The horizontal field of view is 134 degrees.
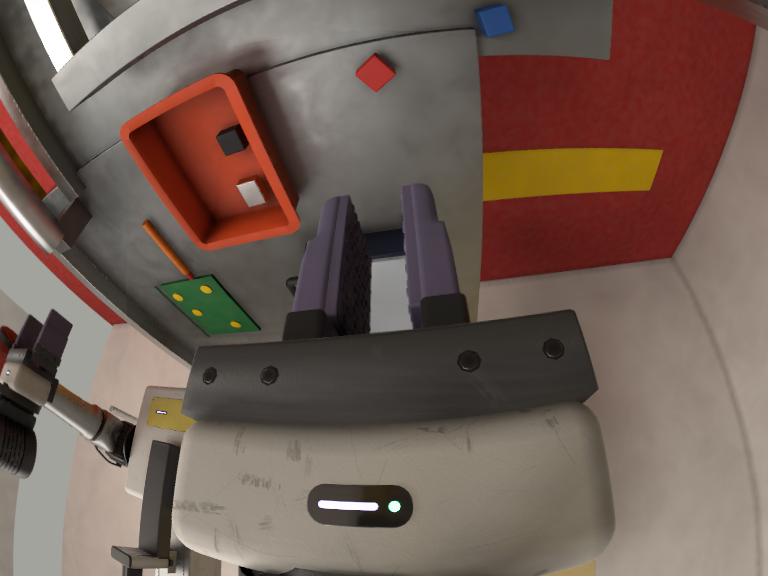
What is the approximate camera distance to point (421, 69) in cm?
28.8

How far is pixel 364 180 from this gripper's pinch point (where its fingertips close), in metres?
0.300

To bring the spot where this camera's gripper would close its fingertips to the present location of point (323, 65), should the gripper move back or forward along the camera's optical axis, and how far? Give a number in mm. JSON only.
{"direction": "forward", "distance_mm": 154}

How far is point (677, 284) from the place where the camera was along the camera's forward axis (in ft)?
5.211

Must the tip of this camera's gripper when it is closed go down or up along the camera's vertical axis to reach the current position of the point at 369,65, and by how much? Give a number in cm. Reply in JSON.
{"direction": "up", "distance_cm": 19.3}

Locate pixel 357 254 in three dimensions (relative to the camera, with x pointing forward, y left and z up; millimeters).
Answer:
(115, 9, 12)

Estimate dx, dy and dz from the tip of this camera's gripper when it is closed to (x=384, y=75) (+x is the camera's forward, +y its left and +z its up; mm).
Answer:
(149, 0, 186)

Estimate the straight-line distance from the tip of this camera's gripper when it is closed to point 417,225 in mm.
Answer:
34

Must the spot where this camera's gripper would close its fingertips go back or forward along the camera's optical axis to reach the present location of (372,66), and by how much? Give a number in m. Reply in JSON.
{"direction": "forward", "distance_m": 0.141}

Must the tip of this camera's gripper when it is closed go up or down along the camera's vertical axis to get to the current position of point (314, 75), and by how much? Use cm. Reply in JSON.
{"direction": "up", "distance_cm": 20.1}

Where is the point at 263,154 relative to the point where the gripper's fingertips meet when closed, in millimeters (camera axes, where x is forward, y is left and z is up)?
(182, 128, 117)

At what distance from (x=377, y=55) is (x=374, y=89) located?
3.7 cm

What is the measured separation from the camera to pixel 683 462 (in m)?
1.002

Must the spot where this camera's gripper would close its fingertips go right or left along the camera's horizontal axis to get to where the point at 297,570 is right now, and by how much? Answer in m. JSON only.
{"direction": "left", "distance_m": 0.016}

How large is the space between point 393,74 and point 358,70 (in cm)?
3.5

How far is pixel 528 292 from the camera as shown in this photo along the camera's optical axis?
5.999ft

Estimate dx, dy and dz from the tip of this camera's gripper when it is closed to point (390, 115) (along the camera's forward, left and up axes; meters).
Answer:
(0.204, -0.007, 0.169)

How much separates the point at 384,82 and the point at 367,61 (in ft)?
0.092

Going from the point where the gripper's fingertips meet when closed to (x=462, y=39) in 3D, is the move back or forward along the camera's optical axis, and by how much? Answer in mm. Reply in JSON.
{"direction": "forward", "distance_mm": 129}

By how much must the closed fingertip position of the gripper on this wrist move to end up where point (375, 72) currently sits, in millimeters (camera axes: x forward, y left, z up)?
(146, 9, 188)
